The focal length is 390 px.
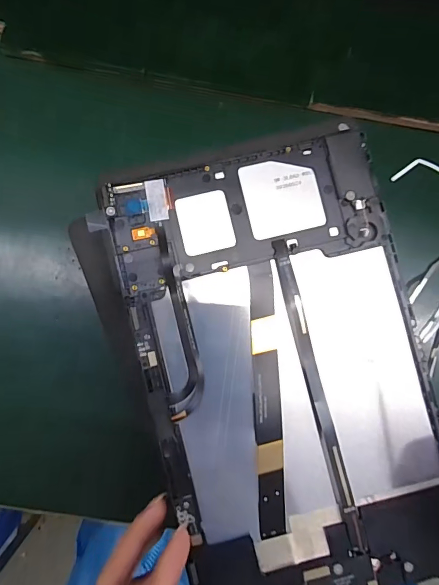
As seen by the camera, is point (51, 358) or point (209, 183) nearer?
point (209, 183)

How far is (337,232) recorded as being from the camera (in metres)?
0.217

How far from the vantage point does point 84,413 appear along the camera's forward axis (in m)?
0.298

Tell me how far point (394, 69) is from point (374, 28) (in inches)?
1.54

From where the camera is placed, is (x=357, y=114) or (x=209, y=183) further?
(x=357, y=114)

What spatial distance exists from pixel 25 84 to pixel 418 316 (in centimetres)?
37.2

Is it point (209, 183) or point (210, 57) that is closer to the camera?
point (209, 183)

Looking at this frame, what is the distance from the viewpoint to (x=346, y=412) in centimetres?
31.1

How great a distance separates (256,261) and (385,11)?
284 millimetres

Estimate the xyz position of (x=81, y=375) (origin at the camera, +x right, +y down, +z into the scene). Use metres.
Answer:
(-0.111, 0.066, 0.301)

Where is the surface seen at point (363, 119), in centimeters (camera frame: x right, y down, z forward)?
(11.8, -14.3, 32.6)

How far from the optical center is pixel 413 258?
0.334m

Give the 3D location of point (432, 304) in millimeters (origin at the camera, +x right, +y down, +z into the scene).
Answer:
(175, 10, 332)

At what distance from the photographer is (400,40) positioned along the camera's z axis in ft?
1.111

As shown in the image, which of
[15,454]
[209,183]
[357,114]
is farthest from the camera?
[357,114]

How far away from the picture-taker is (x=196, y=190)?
210 millimetres

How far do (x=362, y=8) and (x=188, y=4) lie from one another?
14.9 centimetres

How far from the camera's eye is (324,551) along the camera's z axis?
207mm

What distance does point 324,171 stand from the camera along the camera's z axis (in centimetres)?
21.6

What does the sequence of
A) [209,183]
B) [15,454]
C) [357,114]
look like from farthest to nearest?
[357,114] > [15,454] > [209,183]

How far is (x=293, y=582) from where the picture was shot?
0.204 meters

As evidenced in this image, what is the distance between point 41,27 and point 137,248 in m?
0.236

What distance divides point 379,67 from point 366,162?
177 mm
